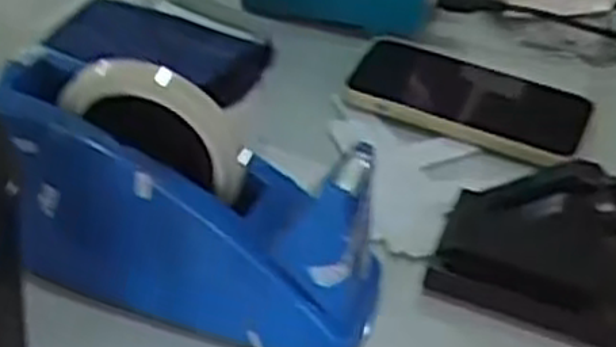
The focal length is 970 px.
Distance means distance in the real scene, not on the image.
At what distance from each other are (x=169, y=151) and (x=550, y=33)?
374 millimetres

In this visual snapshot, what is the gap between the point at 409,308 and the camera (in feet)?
1.69

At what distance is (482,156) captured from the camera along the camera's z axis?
62.1cm

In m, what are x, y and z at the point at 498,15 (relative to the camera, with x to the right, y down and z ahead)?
(0.138, -0.114, 0.714)

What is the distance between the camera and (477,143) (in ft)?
2.06

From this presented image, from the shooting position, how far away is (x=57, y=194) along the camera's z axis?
475 mm

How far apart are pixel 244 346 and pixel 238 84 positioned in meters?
0.16

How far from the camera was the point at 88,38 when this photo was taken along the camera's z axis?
555 millimetres

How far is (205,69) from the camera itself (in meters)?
0.56

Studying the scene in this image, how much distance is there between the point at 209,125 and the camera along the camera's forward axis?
457mm

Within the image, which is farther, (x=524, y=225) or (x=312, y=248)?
(x=524, y=225)

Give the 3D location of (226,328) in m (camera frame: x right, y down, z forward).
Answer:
(-0.041, 0.079, 0.489)

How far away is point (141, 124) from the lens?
0.46 metres

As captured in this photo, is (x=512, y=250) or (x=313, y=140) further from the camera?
(x=313, y=140)

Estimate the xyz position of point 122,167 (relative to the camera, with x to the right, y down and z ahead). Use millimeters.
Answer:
(-90, -3, 465)

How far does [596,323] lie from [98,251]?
0.26 m

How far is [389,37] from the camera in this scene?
0.71 metres

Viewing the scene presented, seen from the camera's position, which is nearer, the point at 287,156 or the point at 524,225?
the point at 524,225

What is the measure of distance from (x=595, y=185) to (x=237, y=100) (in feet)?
0.69

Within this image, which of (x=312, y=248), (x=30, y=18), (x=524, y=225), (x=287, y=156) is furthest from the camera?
(x=30, y=18)

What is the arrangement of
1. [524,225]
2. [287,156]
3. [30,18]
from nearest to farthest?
[524,225]
[287,156]
[30,18]

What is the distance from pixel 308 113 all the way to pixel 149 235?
187 mm

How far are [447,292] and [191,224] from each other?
15.1 centimetres
